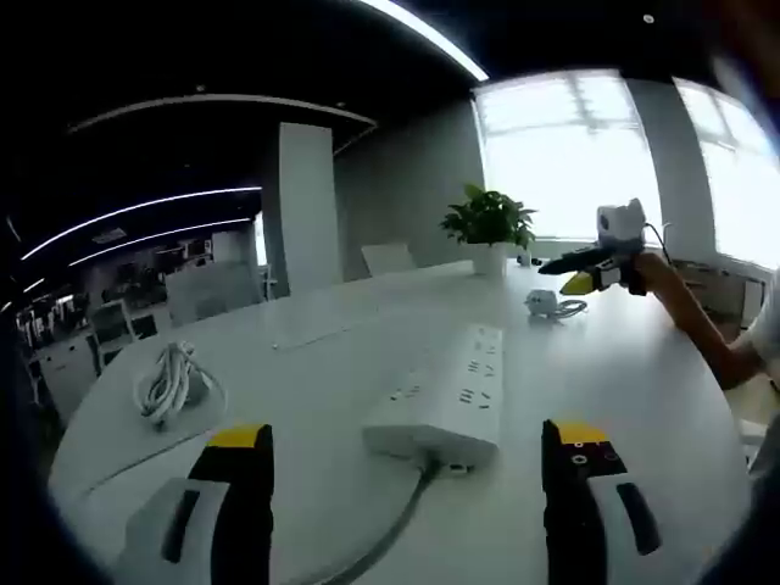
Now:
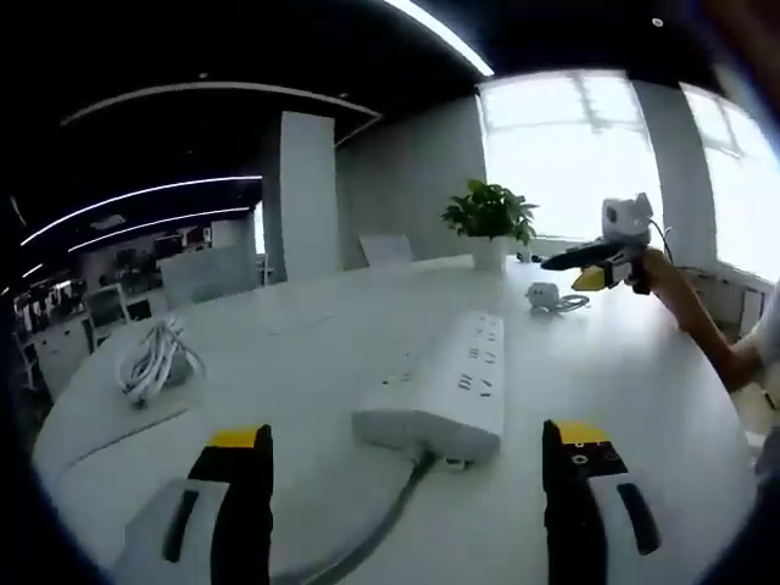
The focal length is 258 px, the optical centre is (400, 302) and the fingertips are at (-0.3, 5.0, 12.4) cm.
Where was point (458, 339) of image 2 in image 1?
[459, 352]
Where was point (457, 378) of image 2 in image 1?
[458, 392]
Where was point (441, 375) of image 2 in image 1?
[444, 389]
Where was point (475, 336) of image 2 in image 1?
[474, 349]
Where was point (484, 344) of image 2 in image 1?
[483, 357]
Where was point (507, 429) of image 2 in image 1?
[505, 437]
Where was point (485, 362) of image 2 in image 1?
[484, 375]
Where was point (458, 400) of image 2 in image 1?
[460, 413]
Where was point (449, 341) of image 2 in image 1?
[450, 354]
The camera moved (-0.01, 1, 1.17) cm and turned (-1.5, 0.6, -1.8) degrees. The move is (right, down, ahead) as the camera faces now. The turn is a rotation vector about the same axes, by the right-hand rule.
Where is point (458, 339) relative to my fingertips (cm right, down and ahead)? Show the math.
Match in image 1: (459, 352)
Lens distortion: small
Corrected for the turn = (459, 352) rotated by (1.5, -0.6, 1.8) degrees = (454, 347)
Parallax in y = 347 − 339 = 8 px, too small to triangulate
Depth by eye ≈ 21.9 cm
Right of the camera ≈ 5.1 cm
Down from the camera ≈ 3.2 cm
Offset = (right, down, depth) − fingertips = (5.1, 3.2, 21.9) − (-0.3, 5.0, 12.4) = (5.4, -1.8, 9.5) cm
Is that point where the fingertips would close? no
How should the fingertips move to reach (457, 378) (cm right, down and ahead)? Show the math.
Match in image 1: (458, 392)
Lens distortion: small
Corrected for the turn = (458, 392) rotated by (1.5, -0.6, 1.8) degrees = (452, 386)
Parallax in y = 386 − 378 = 8 px, too small to triangulate
Depth by eye ≈ 15.9 cm
Right of the camera ≈ 3.7 cm
Down from the camera ≈ 4.9 cm
Offset = (right, down, depth) − fingertips = (3.7, 4.9, 15.9) − (-0.3, 5.0, 12.4) = (4.0, -0.1, 3.5) cm
Is that point where the fingertips would close? no
